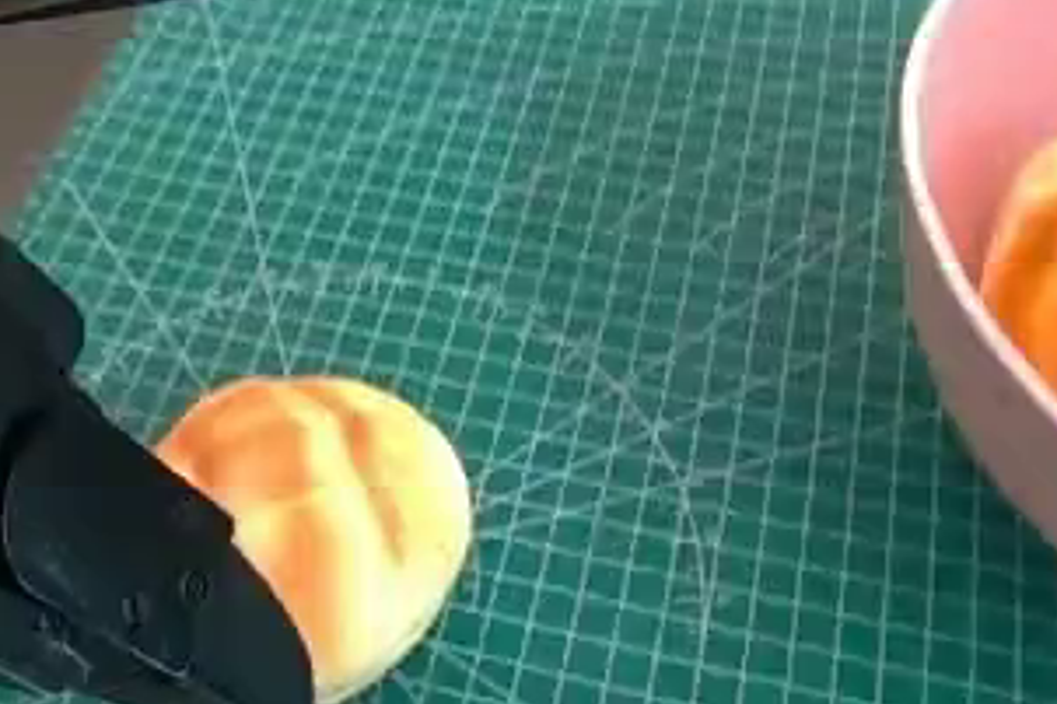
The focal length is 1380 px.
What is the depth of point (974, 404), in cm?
26.8
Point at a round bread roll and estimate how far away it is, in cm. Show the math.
Location: (341, 485)
Edge pixels: (259, 379), (422, 636)
Apparent span = sqrt((422 - 259)^2 + (636 - 379)^2) = 304 px
Real span: about 6.6 cm
Distance = focal length * real span / apparent span = 1380 * 6.6 / 304 = 30.0 cm
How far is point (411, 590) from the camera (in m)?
0.287
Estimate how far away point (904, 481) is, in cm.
33.0
